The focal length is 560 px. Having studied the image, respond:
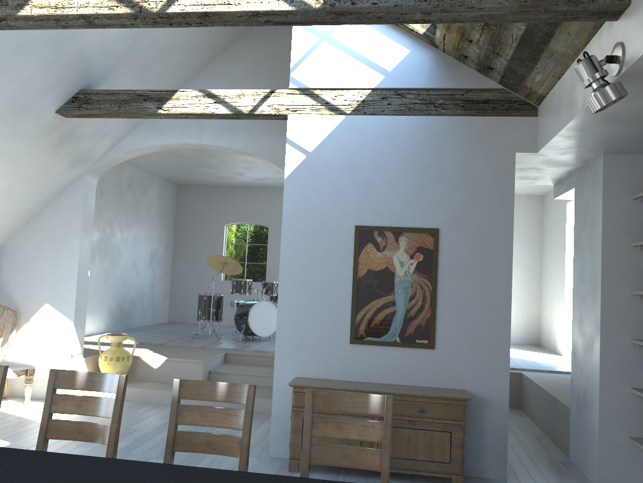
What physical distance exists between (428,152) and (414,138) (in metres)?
0.18

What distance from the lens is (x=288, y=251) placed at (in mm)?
5052

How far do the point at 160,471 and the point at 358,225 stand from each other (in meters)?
3.01

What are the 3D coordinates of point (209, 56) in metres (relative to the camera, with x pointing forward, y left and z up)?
(6.52, 1.31, 2.17)

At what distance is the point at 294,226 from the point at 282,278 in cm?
49

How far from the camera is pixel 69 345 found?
21.8 feet

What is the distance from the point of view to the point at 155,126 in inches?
263

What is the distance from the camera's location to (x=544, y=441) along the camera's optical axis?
5897 millimetres

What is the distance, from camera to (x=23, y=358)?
670 cm

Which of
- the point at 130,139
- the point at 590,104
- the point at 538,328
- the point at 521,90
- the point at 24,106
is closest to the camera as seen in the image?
the point at 590,104

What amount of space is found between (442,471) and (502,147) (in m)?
2.75

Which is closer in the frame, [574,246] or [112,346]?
[574,246]

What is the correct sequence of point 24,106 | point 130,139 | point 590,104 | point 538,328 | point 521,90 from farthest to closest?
point 538,328 → point 130,139 → point 24,106 → point 521,90 → point 590,104

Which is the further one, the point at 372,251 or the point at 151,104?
the point at 151,104

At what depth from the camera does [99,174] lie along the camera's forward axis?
6.96 m

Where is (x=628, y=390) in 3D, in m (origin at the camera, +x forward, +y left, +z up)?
(4.57, -2.52, -1.22)

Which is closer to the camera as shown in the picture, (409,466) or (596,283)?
(409,466)

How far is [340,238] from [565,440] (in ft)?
9.85

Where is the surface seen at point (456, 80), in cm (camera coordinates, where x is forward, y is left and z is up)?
(495, -120, 143)

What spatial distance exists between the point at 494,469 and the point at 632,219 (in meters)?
2.39

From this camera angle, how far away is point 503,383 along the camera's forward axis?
4713 millimetres

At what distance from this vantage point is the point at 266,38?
259 inches

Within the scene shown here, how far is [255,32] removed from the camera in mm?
6591
